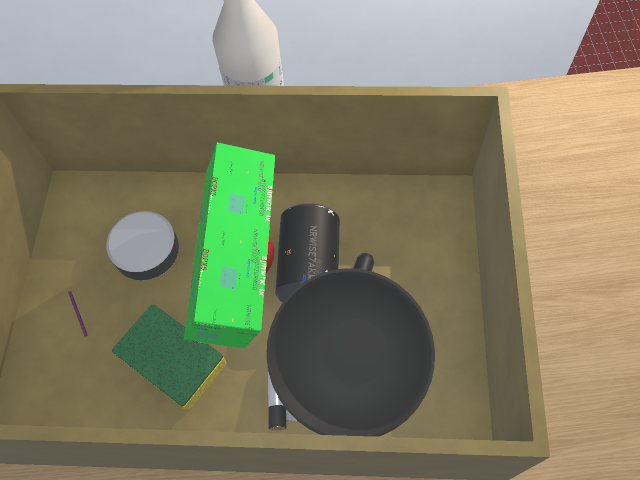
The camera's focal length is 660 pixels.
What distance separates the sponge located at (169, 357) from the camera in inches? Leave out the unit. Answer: 29.7
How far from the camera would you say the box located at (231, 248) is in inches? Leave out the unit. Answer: 26.9
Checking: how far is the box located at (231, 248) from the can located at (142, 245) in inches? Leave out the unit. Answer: 7.3
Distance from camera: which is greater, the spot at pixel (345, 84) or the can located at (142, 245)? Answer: spot at pixel (345, 84)
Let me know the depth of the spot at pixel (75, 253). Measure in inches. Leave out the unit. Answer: 33.7
